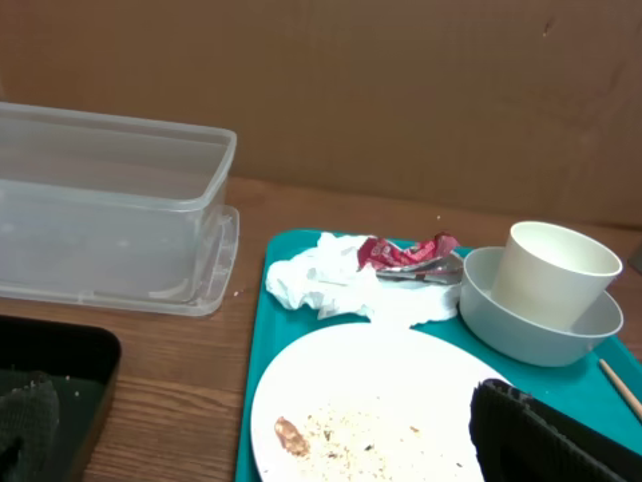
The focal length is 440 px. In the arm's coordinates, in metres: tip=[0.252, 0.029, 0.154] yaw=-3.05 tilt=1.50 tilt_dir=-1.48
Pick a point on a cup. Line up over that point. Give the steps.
Cup: pixel (561, 268)
Spot straight below the gripper: below the image
Offset right in the image ≈ 0.212 m
Offset up in the image ≈ 0.185 m
Image right, in the arm's axes = (cos(yaw), sin(yaw)) = (cos(-3.05), sin(-3.05)) = (-0.996, -0.091)
Image up, in the arm's axes = (-sin(yaw), cos(yaw)) = (0.091, -0.996)
Move = offset right * image right + offset up * image up = 0.212 * (-0.996, -0.091) + 0.185 * (0.091, -0.996) = (-0.194, -0.204) m
Goal = tip + move = (0.252, 0.029) + (-0.194, -0.204) = (0.058, -0.175) m
Distance to move = sqrt((-0.194)^2 + (-0.204)^2) = 0.282 m
Lined up before moving (within 0.02 m)? 0.282 >= 0.02, so no
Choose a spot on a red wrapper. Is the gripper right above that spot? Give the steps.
Red wrapper: pixel (379, 253)
Spot straight below the gripper: below the image
Offset right in the image ≈ 0.116 m
Offset up in the image ≈ 0.277 m
Image right, in the arm's axes = (cos(yaw), sin(yaw)) = (cos(-3.05), sin(-3.05)) = (-0.996, -0.091)
Image up, in the arm's axes = (-sin(yaw), cos(yaw)) = (0.091, -0.996)
Move = offset right * image right + offset up * image up = 0.116 * (-0.996, -0.091) + 0.277 * (0.091, -0.996) = (-0.090, -0.286) m
Goal = tip + move = (0.252, 0.029) + (-0.090, -0.286) = (0.162, -0.257) m
Distance to move = sqrt((-0.090)^2 + (-0.286)^2) = 0.300 m
Lined up (within 0.02 m)? 0.300 >= 0.02, so no
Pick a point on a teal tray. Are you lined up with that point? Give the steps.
Teal tray: pixel (573, 387)
Spot straight below the gripper: below the image
Offset right in the image ≈ 0.252 m
Offset up in the image ≈ 0.164 m
Image right, in the arm's axes = (cos(yaw), sin(yaw)) = (cos(-3.05), sin(-3.05)) = (-0.996, -0.091)
Image up, in the arm's axes = (-sin(yaw), cos(yaw)) = (0.091, -0.996)
Move = offset right * image right + offset up * image up = 0.252 * (-0.996, -0.091) + 0.164 * (0.091, -0.996) = (-0.236, -0.186) m
Goal = tip + move = (0.252, 0.029) + (-0.236, -0.186) = (0.016, -0.157) m
Distance to move = sqrt((-0.236)^2 + (-0.186)^2) = 0.300 m
Lined up (within 0.02 m)? 0.300 >= 0.02, so no
